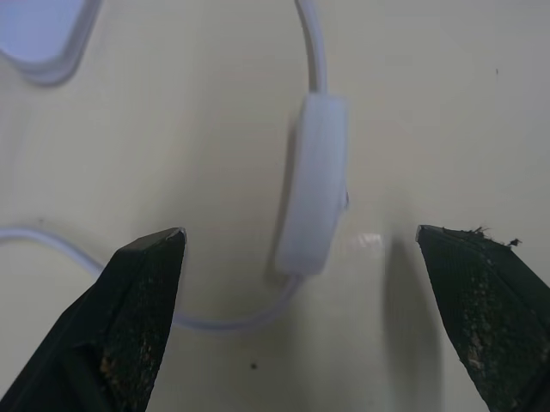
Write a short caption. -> A robot gripper hovers over a small inline box on a thin cord.
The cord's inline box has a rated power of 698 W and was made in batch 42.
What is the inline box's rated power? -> The inline box is rated at 698 W.
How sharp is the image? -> Soft and slightly blurry
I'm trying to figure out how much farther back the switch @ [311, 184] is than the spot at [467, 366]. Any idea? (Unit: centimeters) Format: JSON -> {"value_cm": 3.0}
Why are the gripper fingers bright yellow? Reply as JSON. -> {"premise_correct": false, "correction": "The gripper fingers are dark, nearly black, not bright yellow."}
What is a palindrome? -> A palindrome is a word or phrase that reads the same forwards and backwards.
